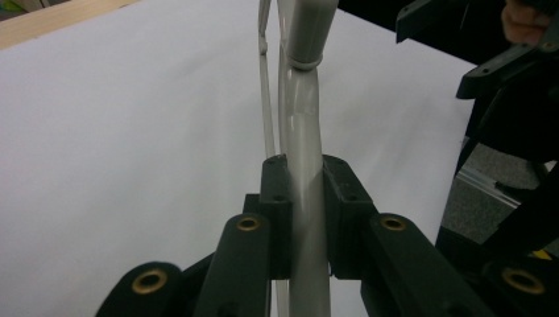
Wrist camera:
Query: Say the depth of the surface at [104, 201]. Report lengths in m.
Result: approximately 0.237 meters
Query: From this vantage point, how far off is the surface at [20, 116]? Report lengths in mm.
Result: approximately 273 millimeters
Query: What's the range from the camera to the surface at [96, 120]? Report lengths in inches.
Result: approximately 11.2 inches
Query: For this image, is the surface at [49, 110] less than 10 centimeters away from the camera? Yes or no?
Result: no
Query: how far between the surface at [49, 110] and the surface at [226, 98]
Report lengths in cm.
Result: approximately 17.7 centimeters
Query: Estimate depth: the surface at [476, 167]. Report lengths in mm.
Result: approximately 1175 millimeters
